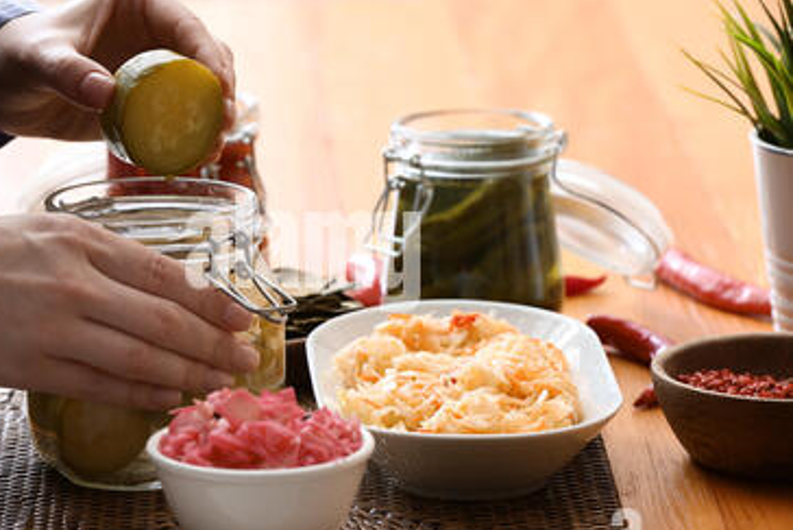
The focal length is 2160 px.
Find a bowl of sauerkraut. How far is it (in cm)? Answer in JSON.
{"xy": [467, 391], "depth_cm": 130.3}
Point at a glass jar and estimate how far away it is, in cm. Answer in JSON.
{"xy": [208, 258], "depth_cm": 125.7}
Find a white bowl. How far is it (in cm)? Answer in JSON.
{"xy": [478, 450], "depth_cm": 122.9}
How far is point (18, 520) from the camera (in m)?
1.249
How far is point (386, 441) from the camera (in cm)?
124.4
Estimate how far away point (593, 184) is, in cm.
165.3
